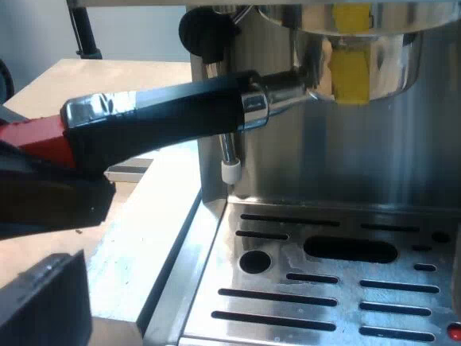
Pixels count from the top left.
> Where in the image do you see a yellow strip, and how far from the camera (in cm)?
(351,68), 20 centimeters
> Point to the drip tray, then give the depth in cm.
(333,282), 27 centimeters
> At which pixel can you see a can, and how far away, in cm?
This image doesn't seem to have a can in it.
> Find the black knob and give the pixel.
(203,33)
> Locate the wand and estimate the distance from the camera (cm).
(228,163), 31 centimeters
